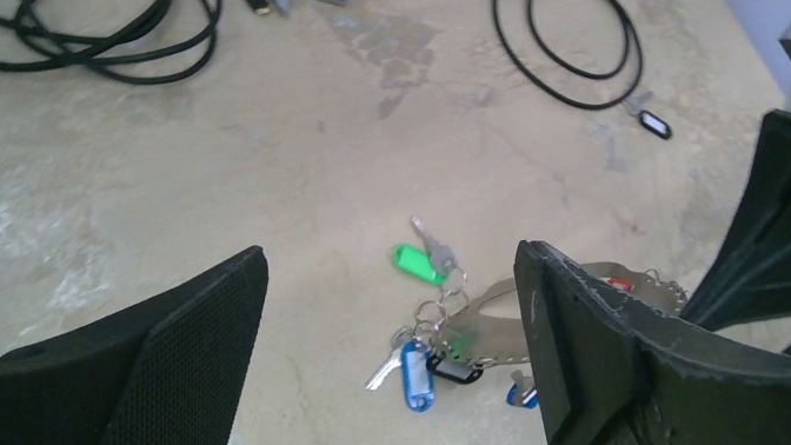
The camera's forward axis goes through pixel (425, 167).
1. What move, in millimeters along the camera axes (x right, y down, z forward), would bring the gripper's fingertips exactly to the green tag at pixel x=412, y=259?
(-2, 48, 247)
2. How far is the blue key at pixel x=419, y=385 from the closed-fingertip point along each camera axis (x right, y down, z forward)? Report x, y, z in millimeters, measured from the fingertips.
(4, 135, 219)
